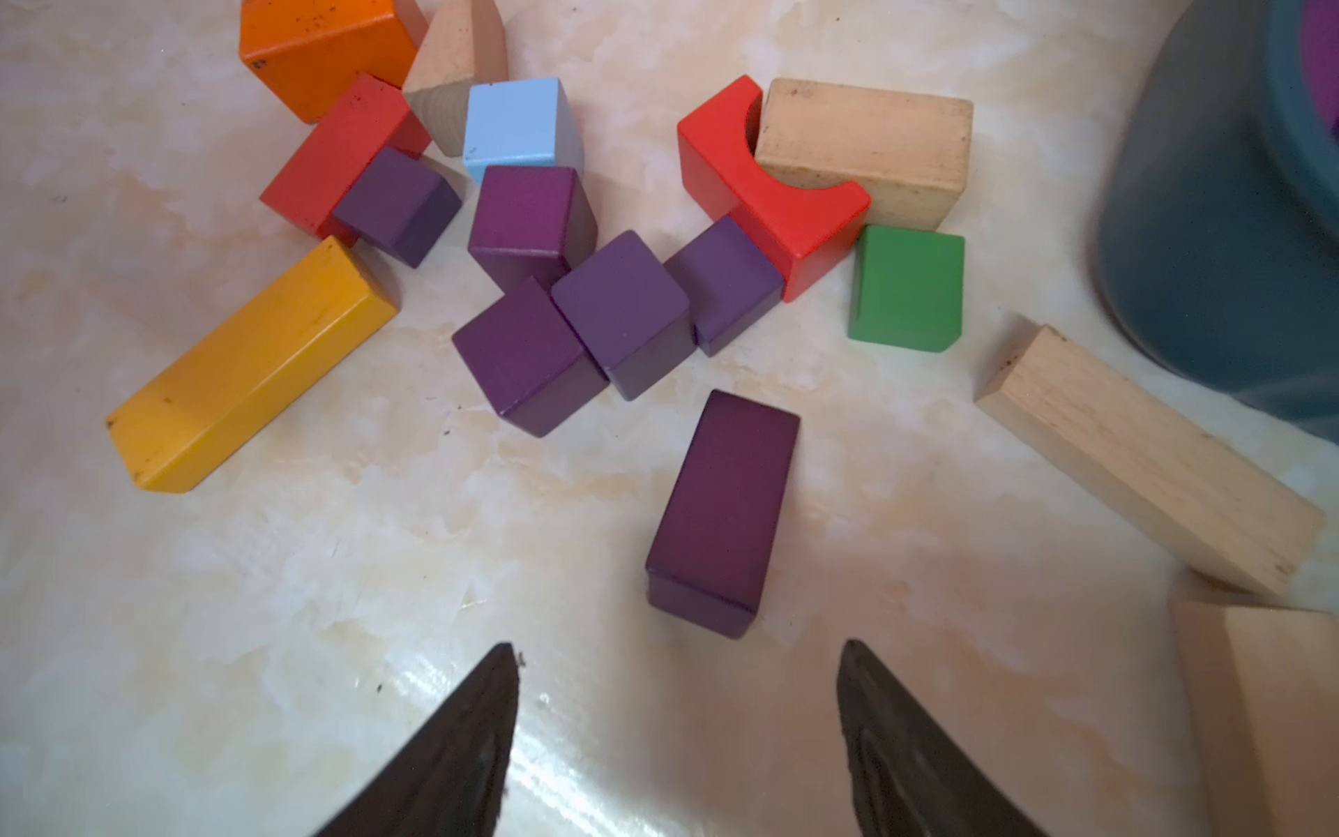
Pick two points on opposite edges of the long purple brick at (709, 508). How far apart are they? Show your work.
Physical size: about 2.9 cm
Edge pixels: (672, 496), (776, 530)
Apparent size = sqrt((776 - 672)^2 + (530 - 496)^2) = 109 px
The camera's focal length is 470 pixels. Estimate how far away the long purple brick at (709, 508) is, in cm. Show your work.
Depth = focal length * physical size / apparent size = 470 * 2.9 / 109 = 12.5 cm
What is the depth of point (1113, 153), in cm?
16.3
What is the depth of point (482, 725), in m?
0.083
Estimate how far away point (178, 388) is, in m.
0.152
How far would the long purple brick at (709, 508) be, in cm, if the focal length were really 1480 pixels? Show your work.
Depth = focal length * physical size / apparent size = 1480 * 2.9 / 109 = 39.4 cm
